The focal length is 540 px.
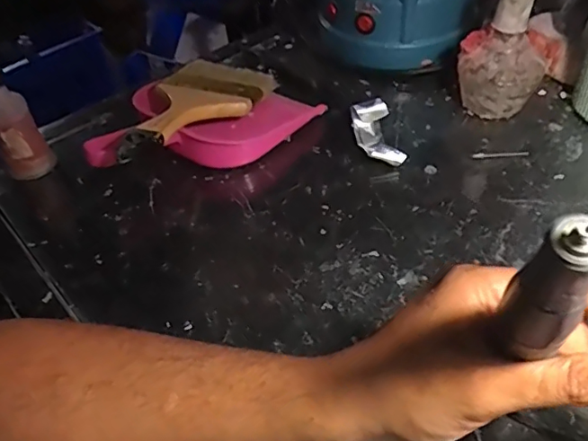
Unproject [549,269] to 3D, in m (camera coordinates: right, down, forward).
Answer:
(0.081, 0.016, 0.172)

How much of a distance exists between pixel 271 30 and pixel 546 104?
0.320 meters

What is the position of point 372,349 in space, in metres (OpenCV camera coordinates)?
(0.037, 0.061, 0.252)

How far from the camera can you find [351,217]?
1.432 feet

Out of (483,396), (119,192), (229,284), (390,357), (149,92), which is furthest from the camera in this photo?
(149,92)

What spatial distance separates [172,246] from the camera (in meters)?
0.426

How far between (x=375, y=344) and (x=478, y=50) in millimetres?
341

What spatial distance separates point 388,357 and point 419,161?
0.885 ft

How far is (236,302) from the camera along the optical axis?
1.248 ft

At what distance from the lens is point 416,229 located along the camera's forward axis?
0.421 metres

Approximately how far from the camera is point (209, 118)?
492 millimetres

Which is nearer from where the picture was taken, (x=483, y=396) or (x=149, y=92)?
(x=483, y=396)

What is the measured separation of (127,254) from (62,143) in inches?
7.13

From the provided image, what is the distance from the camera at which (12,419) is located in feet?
0.846

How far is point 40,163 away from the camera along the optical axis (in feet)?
1.626

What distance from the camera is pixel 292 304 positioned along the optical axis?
37.5 cm

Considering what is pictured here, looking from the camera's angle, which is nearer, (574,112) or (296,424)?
(296,424)

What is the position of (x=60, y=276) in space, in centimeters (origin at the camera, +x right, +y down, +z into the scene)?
(-18.2, 4.4, 41.6)

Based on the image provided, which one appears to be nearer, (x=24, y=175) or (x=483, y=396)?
(x=483, y=396)

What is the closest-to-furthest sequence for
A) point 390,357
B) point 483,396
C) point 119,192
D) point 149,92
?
point 483,396
point 390,357
point 119,192
point 149,92

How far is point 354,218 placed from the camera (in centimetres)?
43.6

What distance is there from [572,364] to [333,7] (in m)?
0.454

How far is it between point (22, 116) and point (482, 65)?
0.406 metres
